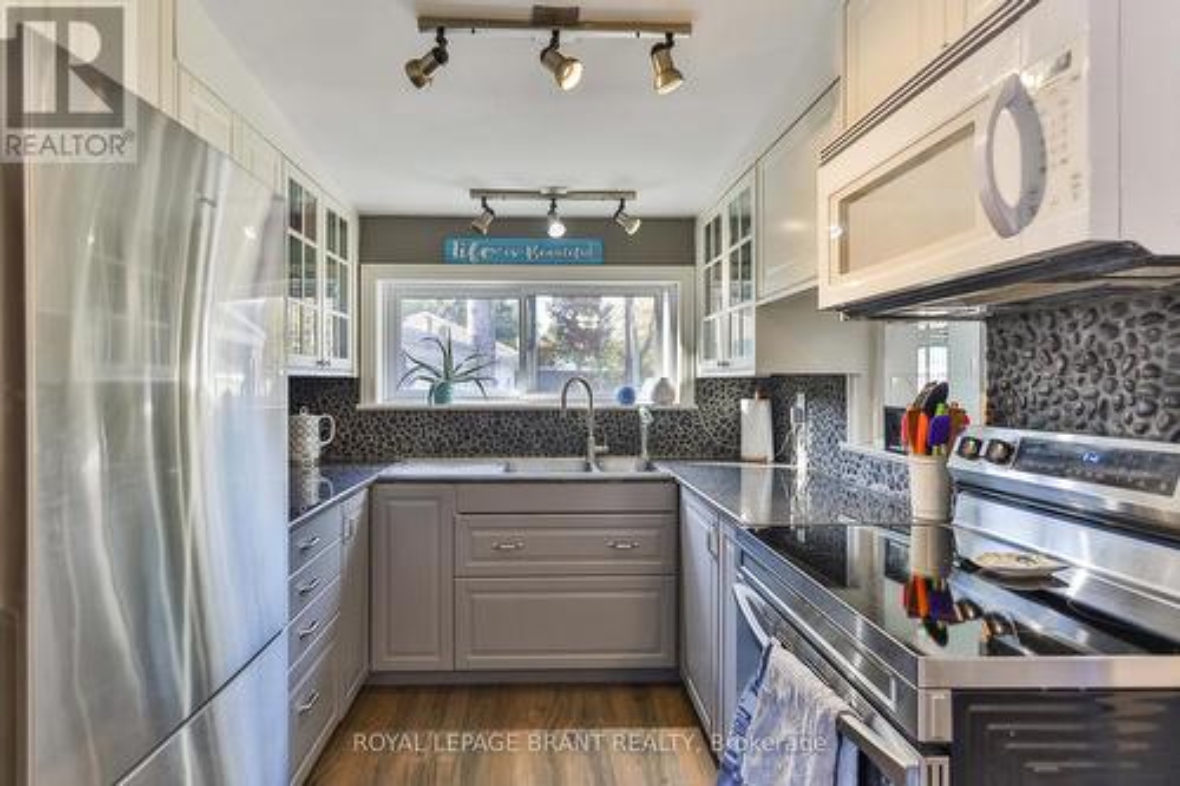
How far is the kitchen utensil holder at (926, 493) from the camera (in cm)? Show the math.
Opposite edges: (927, 455), (932, 523)
Real size: about 16.6 cm
Size in the image = sqrt((932 - 927)^2 + (523 - 455)^2) = 68 px
Focal length: about 730 px
Distance from the camera = focal length * real size / size in the image = 730 * 16.6 / 68 = 178.2 cm
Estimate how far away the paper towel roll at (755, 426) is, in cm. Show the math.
Opposite edges: (756, 397), (757, 462)
Real size: about 30.6 cm
Size in the image = sqrt((757 - 756)^2 + (462 - 397)^2) = 65 px
Distance from the camera = focal length * real size / size in the image = 730 * 30.6 / 65 = 343.7 cm
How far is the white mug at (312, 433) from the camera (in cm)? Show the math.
Opposite edges: (306, 407), (306, 467)
Real size: about 25.5 cm
Size in the image = 467 - 407 = 60 px
Distance from the camera = focal length * real size / size in the image = 730 * 25.5 / 60 = 310.2 cm
